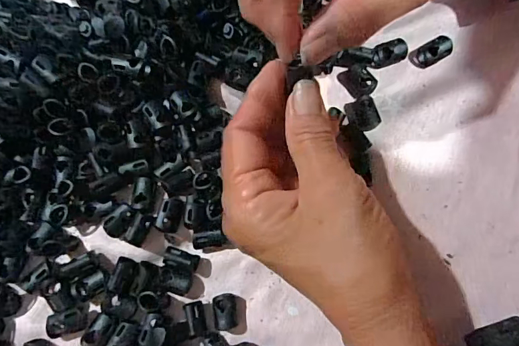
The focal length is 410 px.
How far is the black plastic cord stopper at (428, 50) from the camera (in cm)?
26.7
